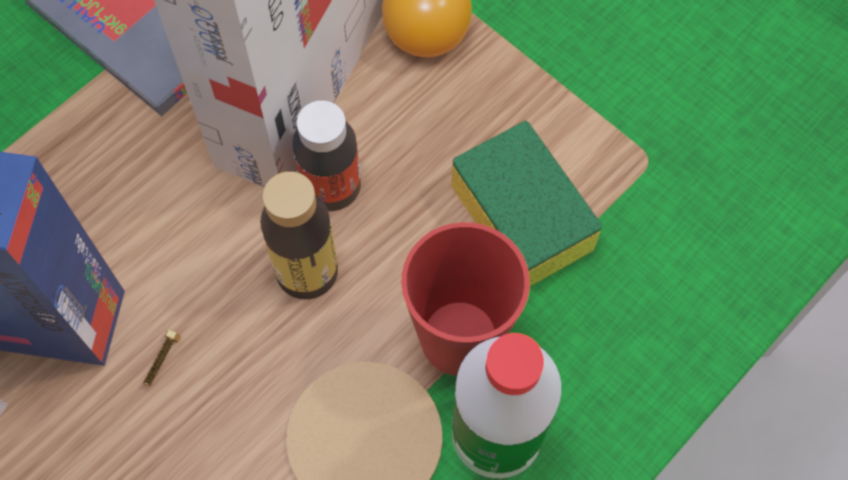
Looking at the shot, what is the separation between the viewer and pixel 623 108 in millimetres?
836

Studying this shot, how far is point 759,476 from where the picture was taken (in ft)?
4.505

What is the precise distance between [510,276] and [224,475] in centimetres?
22.1

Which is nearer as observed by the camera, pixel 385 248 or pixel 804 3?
pixel 385 248

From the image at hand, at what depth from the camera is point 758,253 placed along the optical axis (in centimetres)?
79.2

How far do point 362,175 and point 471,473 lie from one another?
223 millimetres

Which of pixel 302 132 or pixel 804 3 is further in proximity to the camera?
pixel 804 3

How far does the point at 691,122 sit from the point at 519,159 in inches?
5.70

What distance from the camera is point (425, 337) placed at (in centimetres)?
68.6

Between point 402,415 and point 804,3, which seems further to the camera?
point 804,3

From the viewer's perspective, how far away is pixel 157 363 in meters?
0.751

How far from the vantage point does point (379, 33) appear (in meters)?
0.860

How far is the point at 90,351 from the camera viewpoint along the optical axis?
0.729m

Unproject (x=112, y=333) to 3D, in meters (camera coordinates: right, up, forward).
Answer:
(-0.206, -0.062, 0.763)

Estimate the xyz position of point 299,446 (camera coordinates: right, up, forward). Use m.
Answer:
(-0.079, -0.131, 0.733)

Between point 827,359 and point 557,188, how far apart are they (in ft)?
2.637

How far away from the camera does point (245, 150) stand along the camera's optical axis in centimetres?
76.4

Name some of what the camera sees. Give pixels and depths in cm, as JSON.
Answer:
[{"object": "cup", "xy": [463, 290], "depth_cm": 75.6}]
